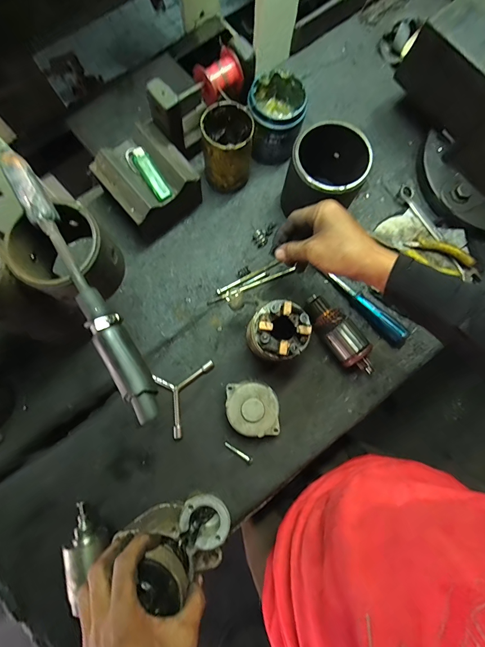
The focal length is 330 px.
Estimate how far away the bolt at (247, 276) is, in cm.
53.8
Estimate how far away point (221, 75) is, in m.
0.450
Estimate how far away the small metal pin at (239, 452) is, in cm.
50.2
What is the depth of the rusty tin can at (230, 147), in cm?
51.5
